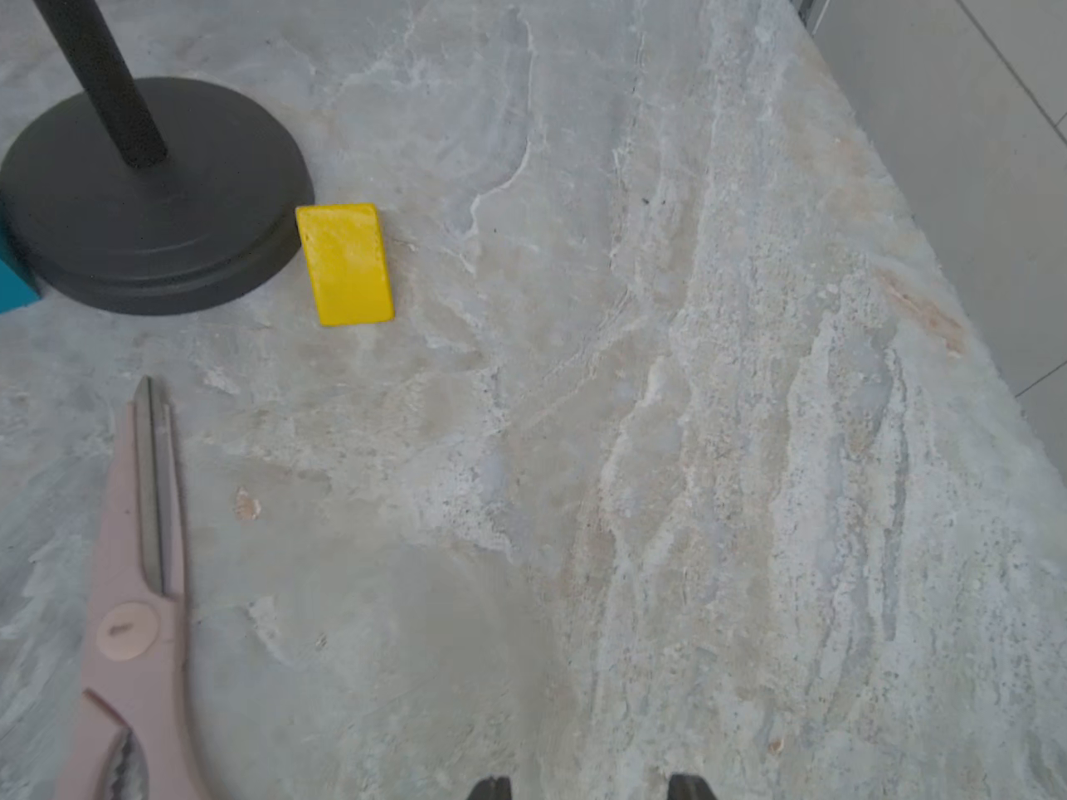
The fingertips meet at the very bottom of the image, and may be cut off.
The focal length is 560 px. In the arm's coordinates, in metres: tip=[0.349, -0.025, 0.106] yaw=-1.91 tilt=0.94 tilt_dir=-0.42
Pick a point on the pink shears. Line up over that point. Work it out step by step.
Pink shears: at (133, 645)
Where the gripper would land: (562, 783)
Gap right in the picture ≈ -0.134 m
Gap up in the picture ≈ 0.034 m
Picture right, in the arm's axes = (cos(yaw), sin(yaw)) = (cos(-1.91), sin(-1.91)) = (-0.333, -0.943)
Picture up, in the arm's axes = (-sin(yaw), cos(yaw)) = (0.943, -0.333)
Move = gap right · picture right + gap up · picture up = -0.134 · (-0.333, -0.943) + 0.034 · (0.943, -0.333) = (0.077, 0.115) m
Target = tip + move = (0.349, -0.025) + (0.077, 0.115) = (0.426, 0.090) m
Distance to move = √(0.077² + 0.115²) = 0.138 m
Lined up before the move (within 0.02 m)? 0.138 ≥ 0.02, so no
